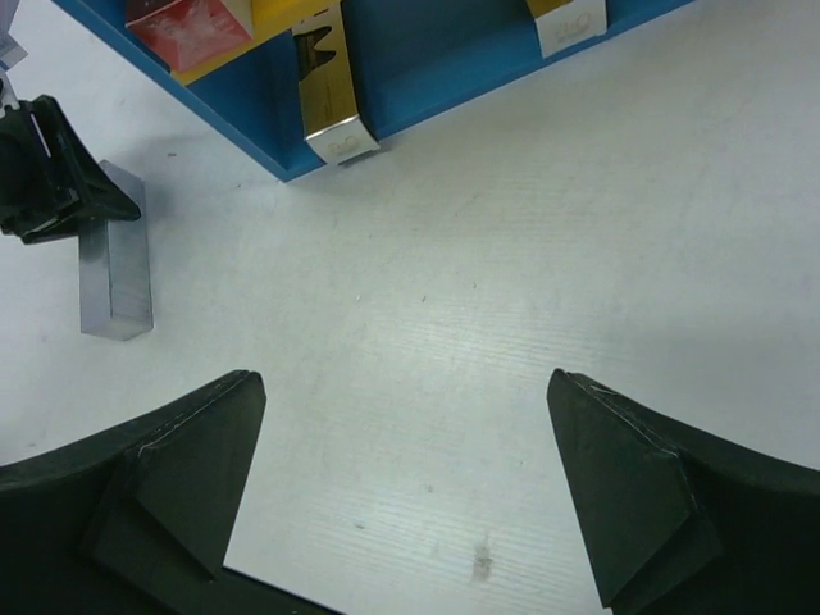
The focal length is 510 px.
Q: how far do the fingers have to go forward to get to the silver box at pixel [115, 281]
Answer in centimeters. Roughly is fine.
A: 22
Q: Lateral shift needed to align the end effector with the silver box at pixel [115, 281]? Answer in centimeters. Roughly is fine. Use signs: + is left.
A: +25
